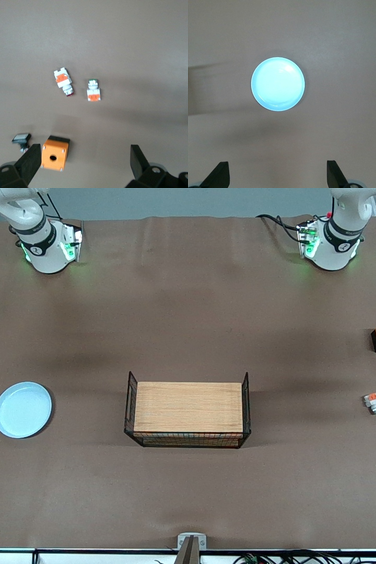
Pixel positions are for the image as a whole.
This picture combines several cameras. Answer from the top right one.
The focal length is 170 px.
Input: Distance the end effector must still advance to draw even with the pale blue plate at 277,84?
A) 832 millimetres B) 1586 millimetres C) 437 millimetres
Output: C)
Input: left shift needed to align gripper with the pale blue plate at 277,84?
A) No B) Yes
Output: B)
